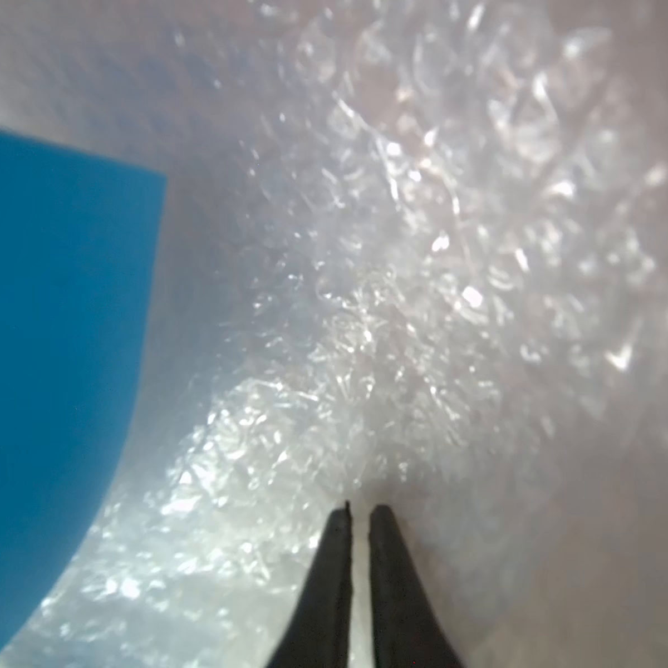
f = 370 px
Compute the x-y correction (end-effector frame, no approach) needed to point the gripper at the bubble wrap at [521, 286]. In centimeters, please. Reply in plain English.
The in-plane displacement between the gripper axis and the bubble wrap amounts to 3.7 centimeters right and 5.8 centimeters up.
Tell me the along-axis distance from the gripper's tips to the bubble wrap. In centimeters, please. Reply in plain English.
In the gripper's forward direction, the gap from the tips to the bubble wrap measures 1.9 centimeters.
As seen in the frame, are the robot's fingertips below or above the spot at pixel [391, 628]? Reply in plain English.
The robot's fingertips appear above the spot at pixel [391, 628] in the frame.
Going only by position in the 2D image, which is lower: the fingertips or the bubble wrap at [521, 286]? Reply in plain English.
In the 2D image, the fingertips appear lower than the bubble wrap at [521, 286].
